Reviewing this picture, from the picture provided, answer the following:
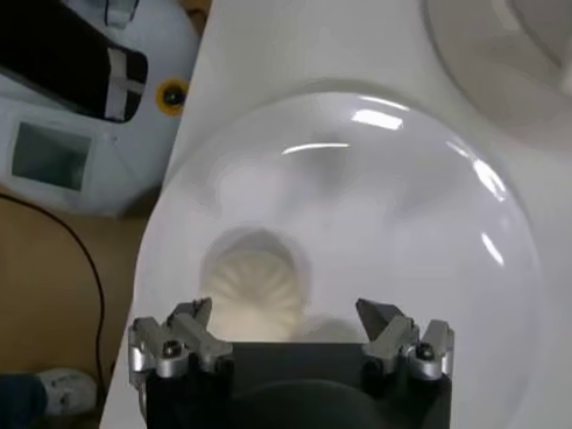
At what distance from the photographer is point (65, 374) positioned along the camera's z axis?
0.975m

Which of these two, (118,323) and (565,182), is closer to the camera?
(565,182)

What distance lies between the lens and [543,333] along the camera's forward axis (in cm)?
32.6

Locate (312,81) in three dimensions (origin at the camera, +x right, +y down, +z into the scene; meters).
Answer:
(0.023, -0.117, 0.337)

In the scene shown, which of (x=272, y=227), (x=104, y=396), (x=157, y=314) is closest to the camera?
(x=157, y=314)

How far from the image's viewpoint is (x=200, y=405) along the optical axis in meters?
0.128

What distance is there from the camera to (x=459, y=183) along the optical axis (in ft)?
1.037

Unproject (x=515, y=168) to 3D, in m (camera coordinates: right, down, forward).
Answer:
(0.198, -0.040, 0.338)

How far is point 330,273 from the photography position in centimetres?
31.9

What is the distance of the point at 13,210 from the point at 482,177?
118.5cm

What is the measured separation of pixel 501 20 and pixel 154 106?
73.4 cm

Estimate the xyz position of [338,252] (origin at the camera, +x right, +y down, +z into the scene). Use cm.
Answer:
(4.3, 3.1, 32.0)

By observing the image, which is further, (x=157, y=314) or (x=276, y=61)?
(x=276, y=61)

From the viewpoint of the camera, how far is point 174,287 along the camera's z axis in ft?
0.980

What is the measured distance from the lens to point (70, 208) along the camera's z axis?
863 millimetres

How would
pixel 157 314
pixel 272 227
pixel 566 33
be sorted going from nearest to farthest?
pixel 566 33 → pixel 157 314 → pixel 272 227

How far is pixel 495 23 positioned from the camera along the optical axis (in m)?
0.267

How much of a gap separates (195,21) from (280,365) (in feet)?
3.752

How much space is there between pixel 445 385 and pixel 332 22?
30.7cm

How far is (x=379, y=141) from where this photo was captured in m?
0.317

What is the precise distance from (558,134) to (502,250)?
0.108 meters

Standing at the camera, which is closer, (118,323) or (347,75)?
(347,75)

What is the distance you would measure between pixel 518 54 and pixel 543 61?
0.73 inches
